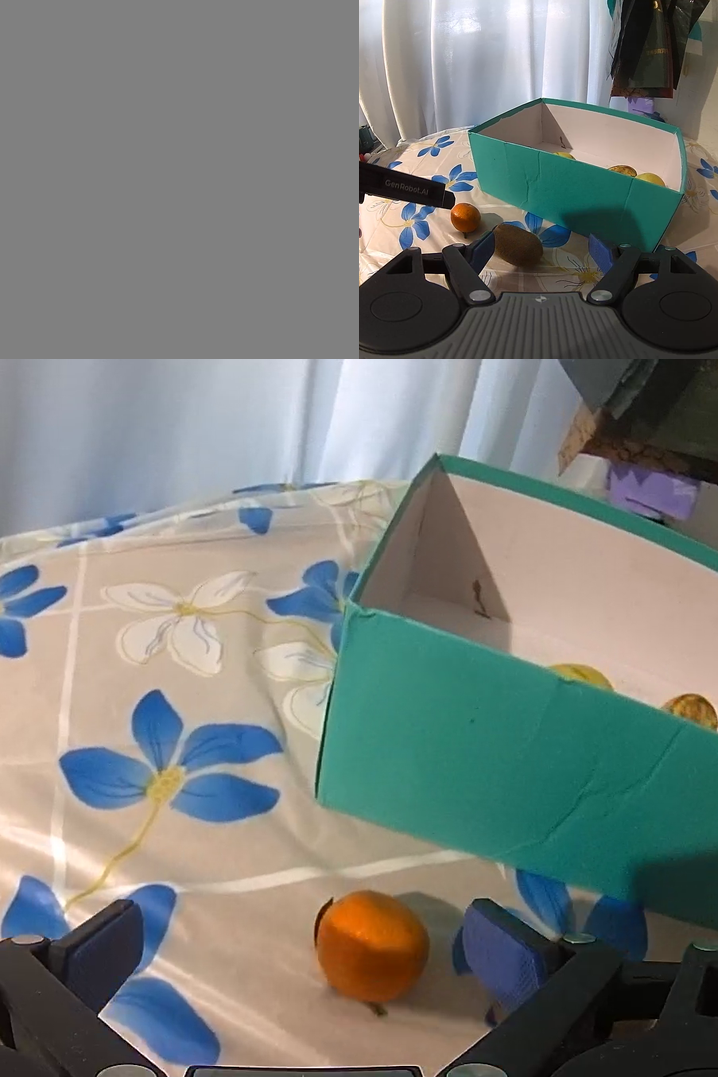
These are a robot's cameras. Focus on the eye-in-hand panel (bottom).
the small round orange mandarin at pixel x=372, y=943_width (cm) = 4.3
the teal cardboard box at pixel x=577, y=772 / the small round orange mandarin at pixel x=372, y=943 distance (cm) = 9.9
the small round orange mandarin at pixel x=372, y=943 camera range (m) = 0.196
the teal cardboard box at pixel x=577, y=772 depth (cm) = 20.7
